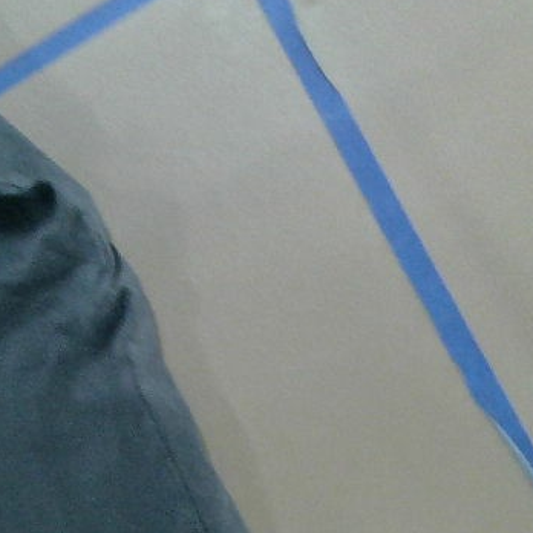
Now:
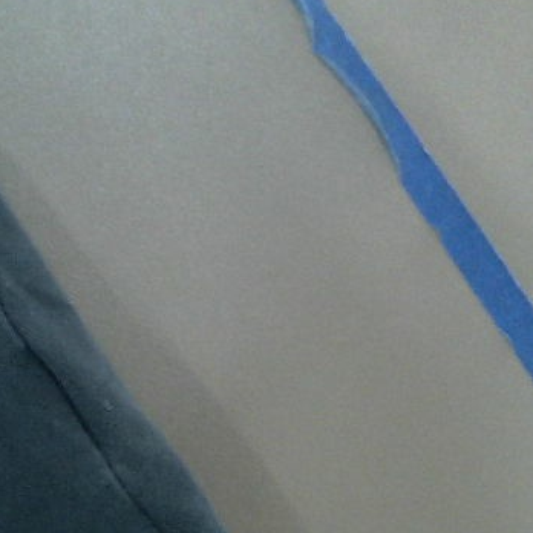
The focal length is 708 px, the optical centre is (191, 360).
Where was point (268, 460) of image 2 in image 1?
out of view
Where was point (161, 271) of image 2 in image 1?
out of view
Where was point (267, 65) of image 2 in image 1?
out of view
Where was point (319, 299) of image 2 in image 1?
out of view
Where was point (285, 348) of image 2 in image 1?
out of view
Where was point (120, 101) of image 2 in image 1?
out of view
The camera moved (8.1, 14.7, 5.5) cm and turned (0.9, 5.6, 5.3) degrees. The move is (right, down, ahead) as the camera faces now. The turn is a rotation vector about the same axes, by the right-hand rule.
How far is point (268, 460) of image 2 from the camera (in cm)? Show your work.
Match in image 1: out of view, so can't triangulate
Estimated depth ≈ 18.1 cm
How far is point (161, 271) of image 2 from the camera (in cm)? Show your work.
Match in image 1: out of view, so can't triangulate
Estimated depth ≈ 18.5 cm
